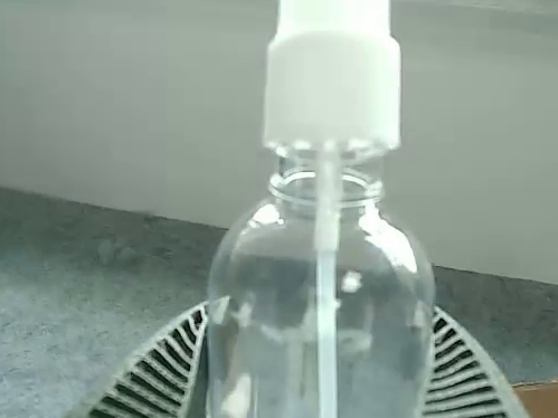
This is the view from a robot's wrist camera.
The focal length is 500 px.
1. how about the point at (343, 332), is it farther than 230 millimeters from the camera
No.
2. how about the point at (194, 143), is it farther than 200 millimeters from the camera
Yes.
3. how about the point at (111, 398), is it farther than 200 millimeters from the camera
No.
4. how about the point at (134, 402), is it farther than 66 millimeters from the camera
Yes.
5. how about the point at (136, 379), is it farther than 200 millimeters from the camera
No.
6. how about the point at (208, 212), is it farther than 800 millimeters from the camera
No.
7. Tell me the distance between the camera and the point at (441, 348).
~104 millimeters.
